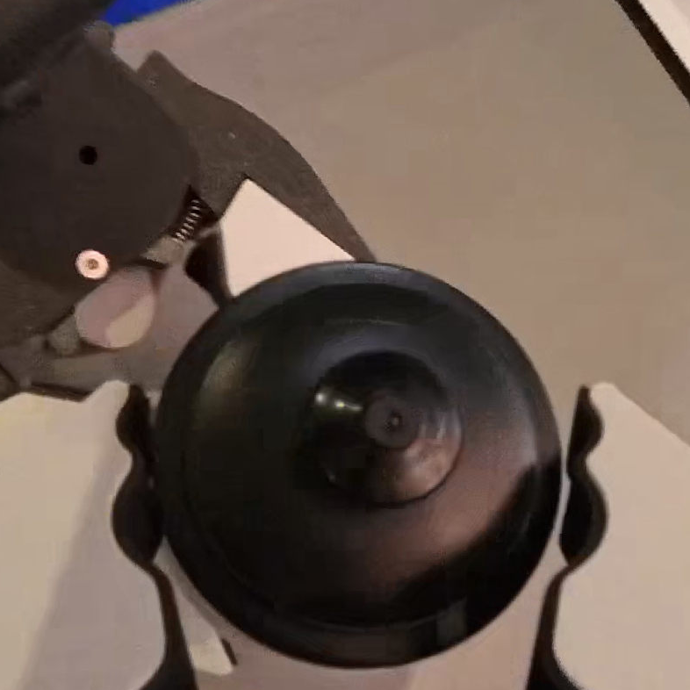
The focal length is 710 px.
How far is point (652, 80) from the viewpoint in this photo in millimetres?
418

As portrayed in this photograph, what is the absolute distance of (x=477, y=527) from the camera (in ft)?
0.339

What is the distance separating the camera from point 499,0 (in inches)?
16.67

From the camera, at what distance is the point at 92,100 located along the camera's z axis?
0.518 ft
